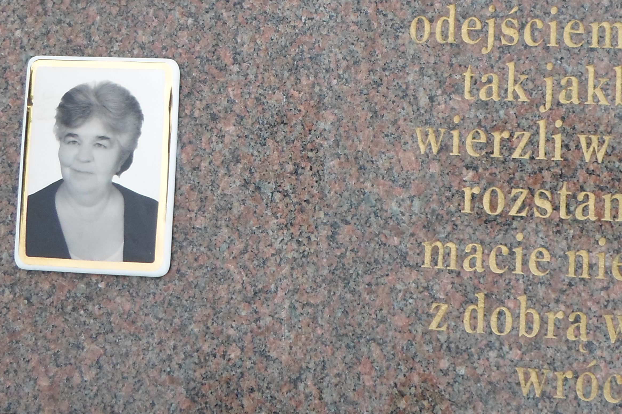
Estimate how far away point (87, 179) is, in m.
0.488
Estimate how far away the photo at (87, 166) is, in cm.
49.2
